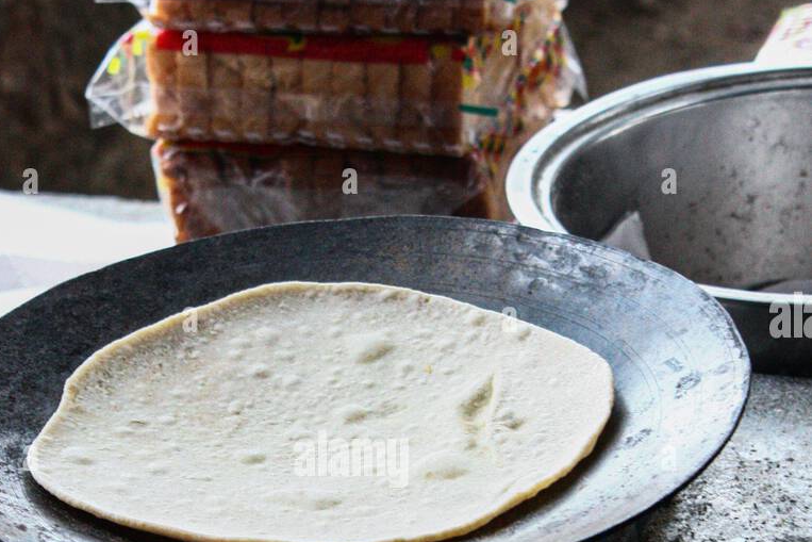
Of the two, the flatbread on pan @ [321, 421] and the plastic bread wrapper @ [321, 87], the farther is the plastic bread wrapper.
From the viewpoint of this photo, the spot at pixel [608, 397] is 75 centimetres away.
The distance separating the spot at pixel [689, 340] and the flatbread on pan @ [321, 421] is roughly 13 centimetres.
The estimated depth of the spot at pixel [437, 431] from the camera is 78 centimetres.
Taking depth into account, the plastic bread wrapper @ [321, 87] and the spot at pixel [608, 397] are 35 centimetres apart.
